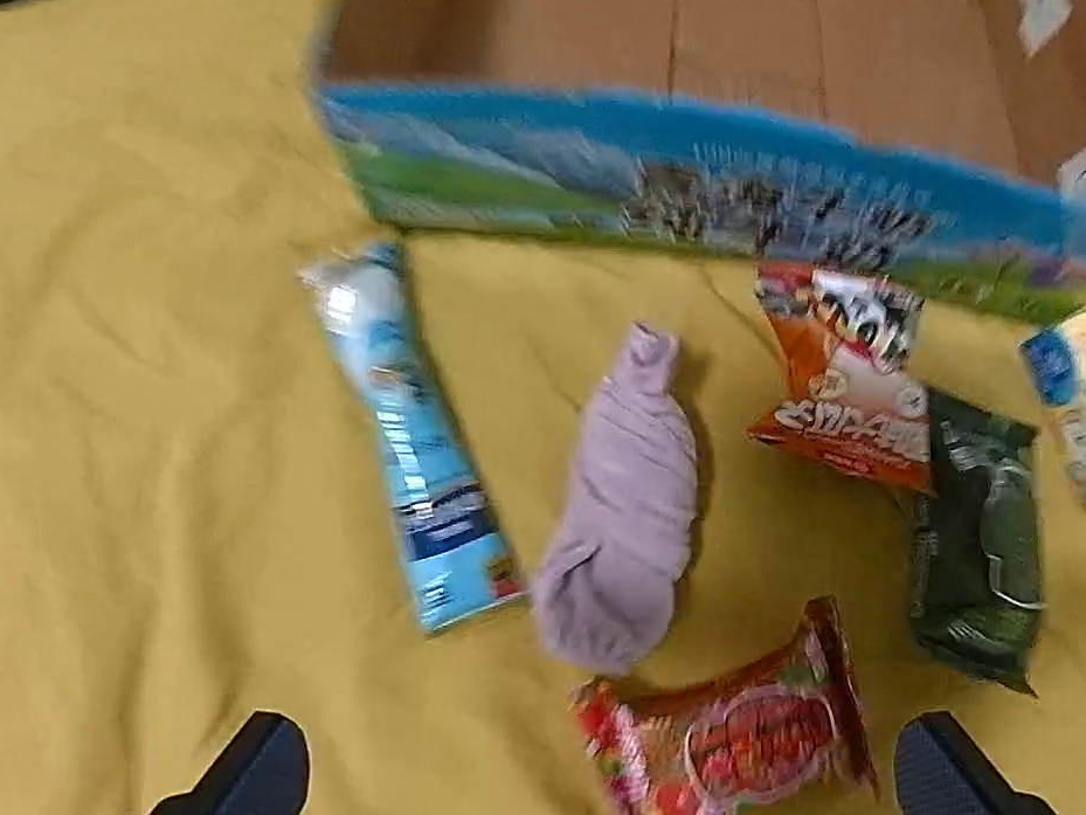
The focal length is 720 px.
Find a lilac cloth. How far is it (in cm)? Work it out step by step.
Position in the image: (608, 575)
Edges: (581, 667), (679, 345)
Apparent size = √((679 - 581)² + (667 - 345)²) = 337 px
True size ≈ 12.3 cm
Depth = focal length × true size / apparent size = 720 × 12.3 / 337 = 26.3 cm
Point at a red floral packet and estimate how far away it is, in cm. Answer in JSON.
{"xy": [680, 760], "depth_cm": 25.1}
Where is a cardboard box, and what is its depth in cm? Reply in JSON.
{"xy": [680, 15], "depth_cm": 30.3}
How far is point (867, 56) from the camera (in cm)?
30.6
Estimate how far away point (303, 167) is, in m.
0.285
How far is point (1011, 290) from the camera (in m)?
0.263
